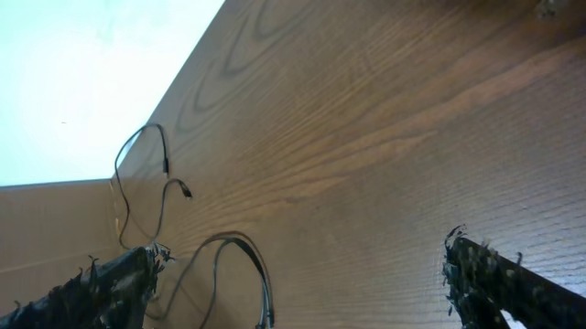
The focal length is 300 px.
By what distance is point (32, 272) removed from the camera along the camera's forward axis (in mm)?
764

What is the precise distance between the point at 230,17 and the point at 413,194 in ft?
1.265

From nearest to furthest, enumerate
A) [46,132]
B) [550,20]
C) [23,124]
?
[550,20]
[23,124]
[46,132]

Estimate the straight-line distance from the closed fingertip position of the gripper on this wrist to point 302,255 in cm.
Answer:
30.2

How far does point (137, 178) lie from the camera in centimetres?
79.7

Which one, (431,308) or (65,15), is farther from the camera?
(65,15)

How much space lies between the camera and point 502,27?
226 mm

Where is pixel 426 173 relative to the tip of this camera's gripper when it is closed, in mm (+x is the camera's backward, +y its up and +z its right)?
(-176, 25, 124)

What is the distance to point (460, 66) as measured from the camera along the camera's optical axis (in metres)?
0.247

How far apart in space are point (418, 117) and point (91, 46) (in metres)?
0.510

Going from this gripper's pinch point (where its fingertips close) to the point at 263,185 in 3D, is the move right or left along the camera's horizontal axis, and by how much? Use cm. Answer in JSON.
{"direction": "left", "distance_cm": 3.9}

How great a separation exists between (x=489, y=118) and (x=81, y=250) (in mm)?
1020

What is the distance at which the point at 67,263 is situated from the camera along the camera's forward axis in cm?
81.6

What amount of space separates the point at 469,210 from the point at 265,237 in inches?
10.75

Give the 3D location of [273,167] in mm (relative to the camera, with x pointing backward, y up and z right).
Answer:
(-415, -7, -24)

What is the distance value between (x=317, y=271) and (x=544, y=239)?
0.230 meters

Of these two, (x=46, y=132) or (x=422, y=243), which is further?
(x=46, y=132)

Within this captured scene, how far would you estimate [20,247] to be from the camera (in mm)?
767

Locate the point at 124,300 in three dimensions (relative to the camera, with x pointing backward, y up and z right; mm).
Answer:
(-83, -39, -47)

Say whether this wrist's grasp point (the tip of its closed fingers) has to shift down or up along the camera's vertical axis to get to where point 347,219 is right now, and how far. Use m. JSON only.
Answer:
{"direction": "down", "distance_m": 0.029}

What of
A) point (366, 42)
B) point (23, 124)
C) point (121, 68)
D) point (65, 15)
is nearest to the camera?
point (366, 42)

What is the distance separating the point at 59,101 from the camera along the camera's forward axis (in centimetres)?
57.4

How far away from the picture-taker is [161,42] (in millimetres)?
518

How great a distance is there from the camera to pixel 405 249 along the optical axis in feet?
0.945

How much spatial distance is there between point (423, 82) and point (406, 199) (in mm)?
110

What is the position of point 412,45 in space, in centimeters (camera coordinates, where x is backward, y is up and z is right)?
(-27.4, 10.9, 11.3)

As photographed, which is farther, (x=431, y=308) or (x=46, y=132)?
(x=46, y=132)
